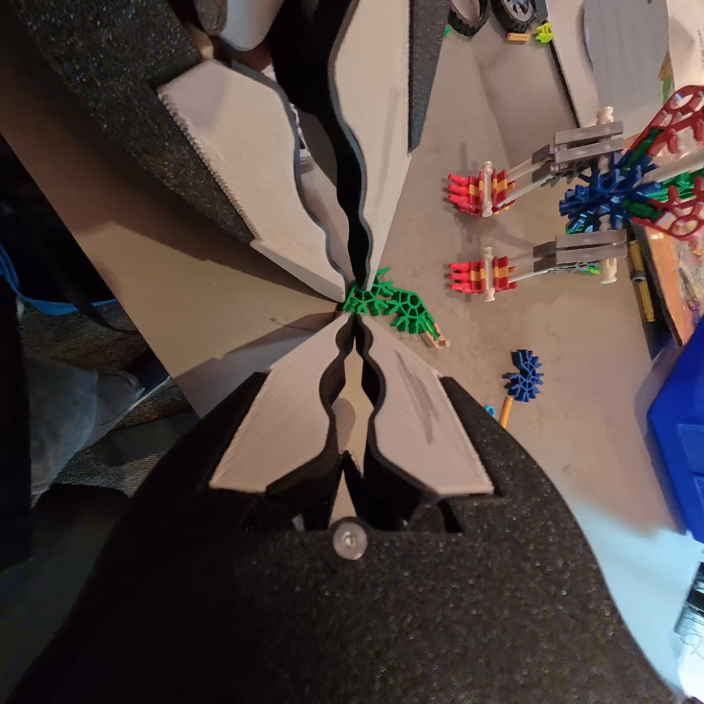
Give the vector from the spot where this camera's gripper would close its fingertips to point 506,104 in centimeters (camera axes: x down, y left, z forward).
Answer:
(-16.9, -11.5, 6.7)

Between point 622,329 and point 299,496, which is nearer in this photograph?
point 299,496

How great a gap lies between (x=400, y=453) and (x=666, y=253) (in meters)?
0.37

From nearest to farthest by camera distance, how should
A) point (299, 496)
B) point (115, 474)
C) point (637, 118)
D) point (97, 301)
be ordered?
point (299, 496) < point (637, 118) < point (97, 301) < point (115, 474)

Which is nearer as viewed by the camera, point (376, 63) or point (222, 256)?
point (376, 63)

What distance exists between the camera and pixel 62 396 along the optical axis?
0.30 meters

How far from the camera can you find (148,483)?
6.4 cm

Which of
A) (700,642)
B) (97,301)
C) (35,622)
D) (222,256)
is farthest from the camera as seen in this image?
(700,642)

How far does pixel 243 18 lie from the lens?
7.6 centimetres

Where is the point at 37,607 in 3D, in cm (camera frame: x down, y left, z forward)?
(37.4, 46.0, 43.1)

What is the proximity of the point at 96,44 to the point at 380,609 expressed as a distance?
107mm

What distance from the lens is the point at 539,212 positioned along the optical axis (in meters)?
0.23

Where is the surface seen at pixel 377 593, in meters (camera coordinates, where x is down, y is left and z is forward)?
(0.037, -0.004, 0.045)

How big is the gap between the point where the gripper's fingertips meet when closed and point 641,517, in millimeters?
370

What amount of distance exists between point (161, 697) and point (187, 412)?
1.09 m

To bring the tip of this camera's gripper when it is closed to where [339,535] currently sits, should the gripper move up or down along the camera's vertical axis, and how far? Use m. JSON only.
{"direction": "down", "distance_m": 0.048}

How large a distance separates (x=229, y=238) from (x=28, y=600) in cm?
65.3

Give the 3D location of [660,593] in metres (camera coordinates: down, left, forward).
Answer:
(0.254, -0.324, 0.310)

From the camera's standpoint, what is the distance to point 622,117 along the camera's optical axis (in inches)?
8.49

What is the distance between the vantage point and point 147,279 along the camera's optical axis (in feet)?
0.39

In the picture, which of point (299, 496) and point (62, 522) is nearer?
point (299, 496)

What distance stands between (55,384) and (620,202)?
46.4 cm

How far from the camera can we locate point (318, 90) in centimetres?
8.2

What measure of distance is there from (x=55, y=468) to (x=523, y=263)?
1.406 feet

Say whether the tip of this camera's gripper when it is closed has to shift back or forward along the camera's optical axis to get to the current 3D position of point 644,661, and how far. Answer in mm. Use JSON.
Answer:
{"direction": "back", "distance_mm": 110}

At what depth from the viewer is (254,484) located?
0.211ft

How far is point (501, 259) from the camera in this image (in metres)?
0.18
